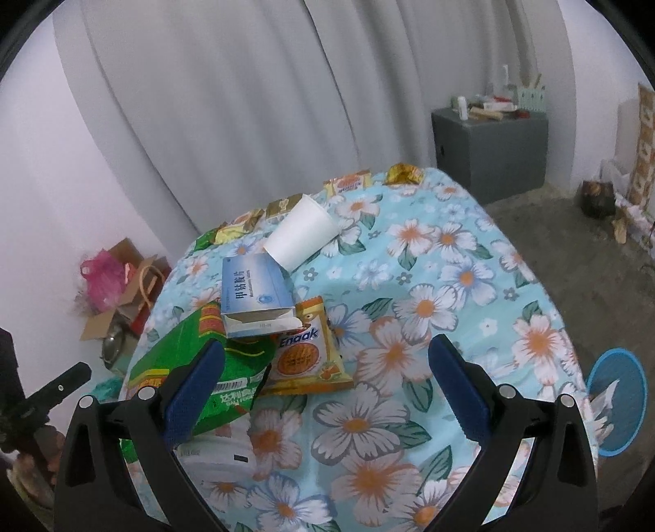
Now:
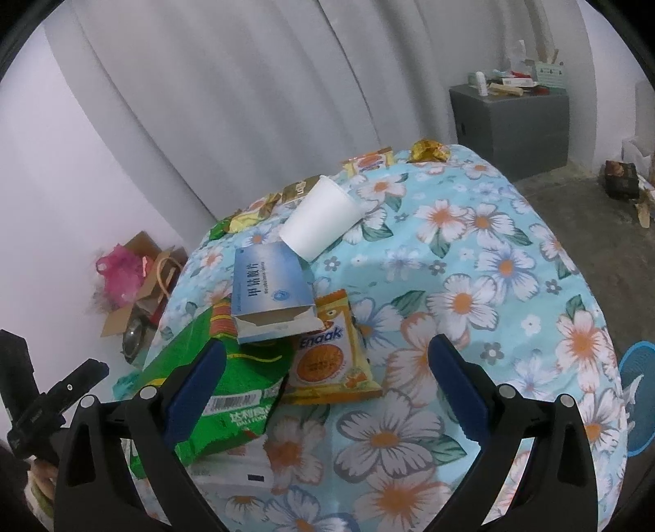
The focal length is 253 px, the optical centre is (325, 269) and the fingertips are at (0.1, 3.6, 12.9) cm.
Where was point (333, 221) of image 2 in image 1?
[312, 236]
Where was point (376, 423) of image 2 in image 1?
[348, 411]
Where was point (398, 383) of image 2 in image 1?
[367, 376]
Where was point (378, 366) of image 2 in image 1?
[349, 362]
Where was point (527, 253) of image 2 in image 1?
[488, 266]
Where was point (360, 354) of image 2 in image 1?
[334, 351]
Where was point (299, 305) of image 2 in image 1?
[281, 307]
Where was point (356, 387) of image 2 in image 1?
[330, 378]
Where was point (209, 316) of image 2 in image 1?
[198, 316]
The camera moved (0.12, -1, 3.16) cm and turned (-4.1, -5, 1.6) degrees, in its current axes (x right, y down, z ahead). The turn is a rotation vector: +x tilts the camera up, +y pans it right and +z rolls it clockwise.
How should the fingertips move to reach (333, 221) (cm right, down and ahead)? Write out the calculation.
Match in image 1: (312, 236)
Lens distortion: small
Without the rotation = (312, 236) rotated by (4.1, 5, -1.6) degrees = (333, 217)
Shift in y = 217 - 221 = -4 px, too small to triangulate
Depth ≈ 26.9 cm
Right of the camera = (x - centre x) * depth / focal length = (333 - 325) * 26.9 / 253 = 0.9 cm
Down from the camera = (y - centre y) * depth / focal length = (221 - 269) * 26.9 / 253 = -5.1 cm
From the fingertips = (right, down, depth) - fingertips = (0.9, -5.1, 26.9) - (0.1, 3.6, 12.9) = (0.8, -8.7, 14.0) cm
Between the fingers? no
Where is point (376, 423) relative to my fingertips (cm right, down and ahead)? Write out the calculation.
Match in image 1: (348, 411)
Lens distortion: too large to triangulate
Depth ≈ 15.5 cm
Right of the camera ≈ 3.7 cm
Down from the camera ≈ 11.1 cm
From the fingertips = (right, down, depth) - fingertips = (3.7, 11.1, 15.5) - (0.1, 3.6, 12.9) = (3.6, 7.5, 2.6) cm
Between the fingers? no
